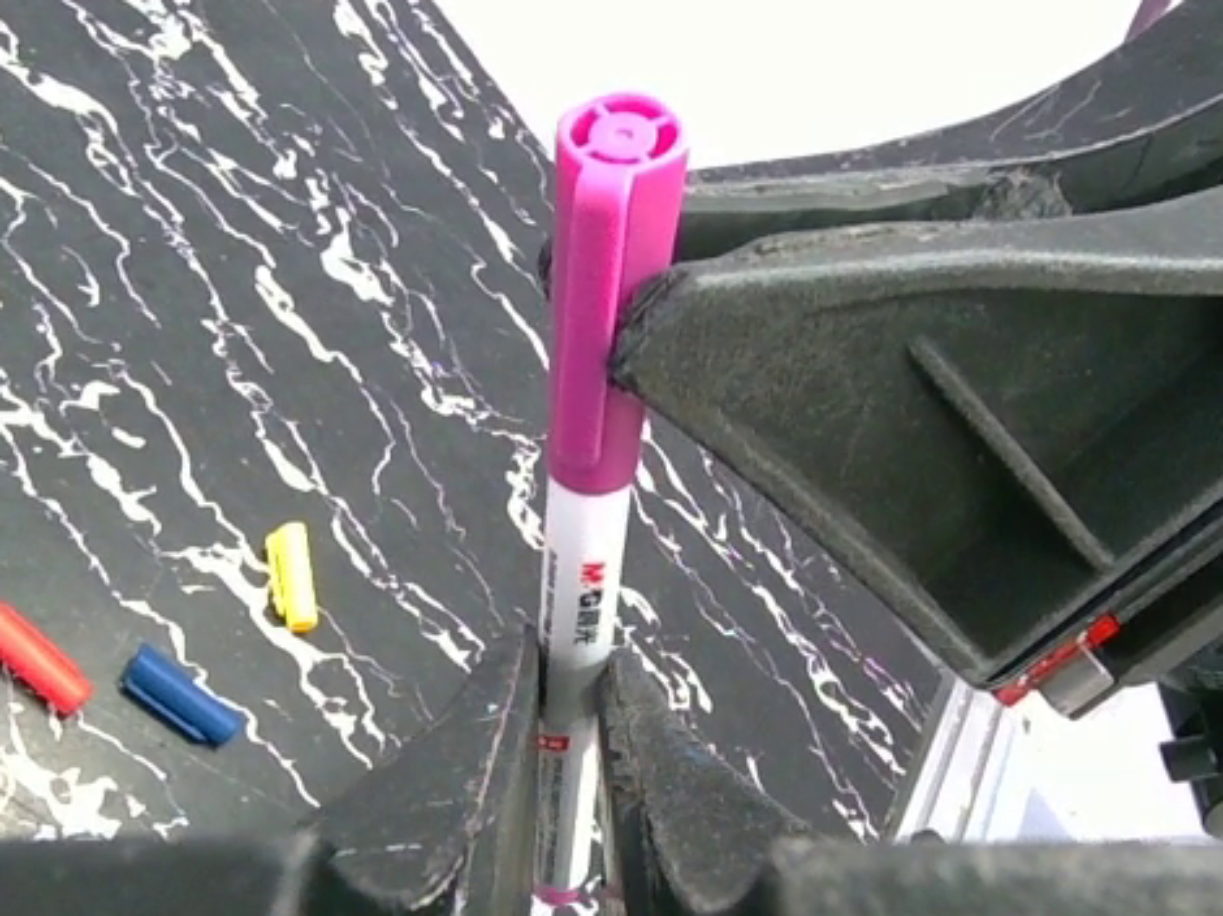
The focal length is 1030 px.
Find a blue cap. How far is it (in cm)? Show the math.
Location: (157, 683)
Edges: (129, 661), (228, 738)
Span in pixels = √((228 - 129)² + (738 - 661)²) = 125 px
Real span ≈ 4.0 cm
Depth = focal length · real span / span in pixels = 1030 · 4.0 / 125 = 33.0 cm
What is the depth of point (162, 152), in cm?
45.3
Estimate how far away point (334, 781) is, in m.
0.37
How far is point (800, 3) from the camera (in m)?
0.61
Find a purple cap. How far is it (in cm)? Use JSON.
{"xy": [618, 141], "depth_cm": 9.2}
